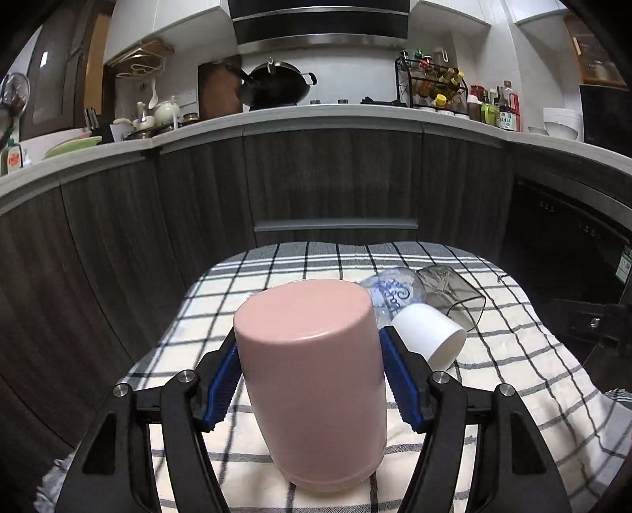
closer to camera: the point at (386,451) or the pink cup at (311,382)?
pink cup at (311,382)
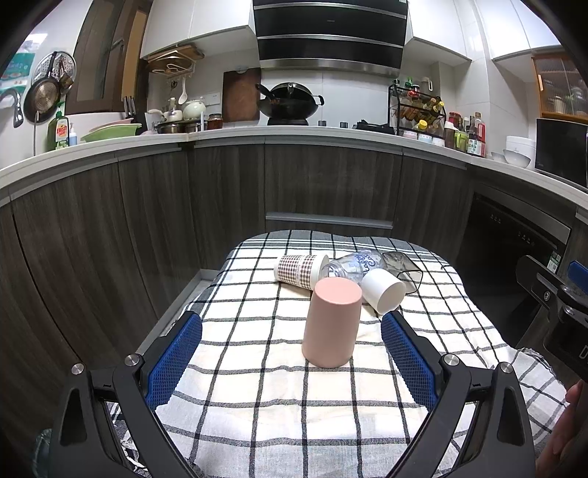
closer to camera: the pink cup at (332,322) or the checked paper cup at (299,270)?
pink cup
